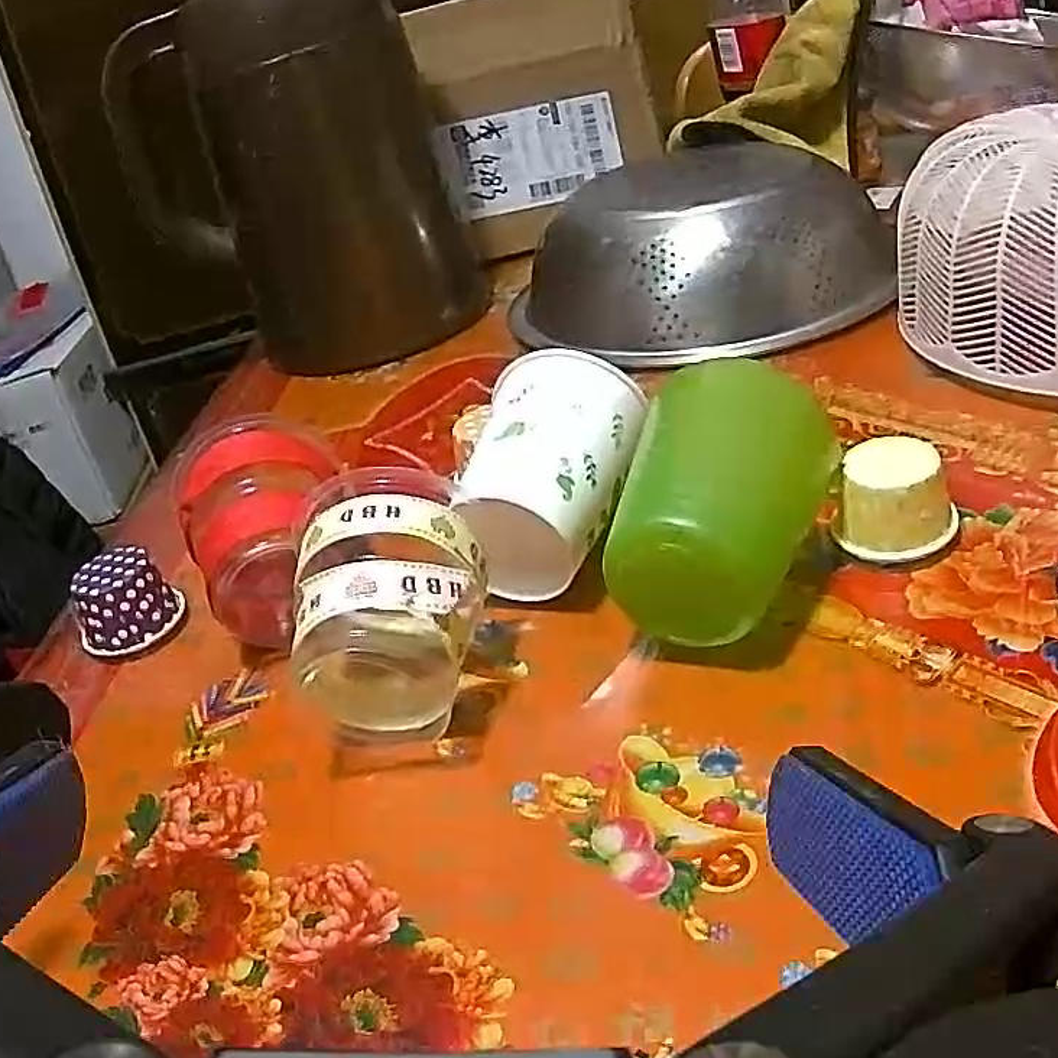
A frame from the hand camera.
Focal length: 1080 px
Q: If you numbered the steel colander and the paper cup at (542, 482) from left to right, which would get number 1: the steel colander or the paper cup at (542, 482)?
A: the paper cup
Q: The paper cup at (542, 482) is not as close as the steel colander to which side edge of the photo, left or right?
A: right
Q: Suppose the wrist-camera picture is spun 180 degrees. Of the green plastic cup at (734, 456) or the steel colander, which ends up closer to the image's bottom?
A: the steel colander
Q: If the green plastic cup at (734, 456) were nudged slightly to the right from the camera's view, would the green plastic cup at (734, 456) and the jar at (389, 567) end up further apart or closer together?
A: further apart
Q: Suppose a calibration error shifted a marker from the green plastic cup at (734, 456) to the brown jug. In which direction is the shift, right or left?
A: left
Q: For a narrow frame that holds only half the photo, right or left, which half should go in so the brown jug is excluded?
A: right
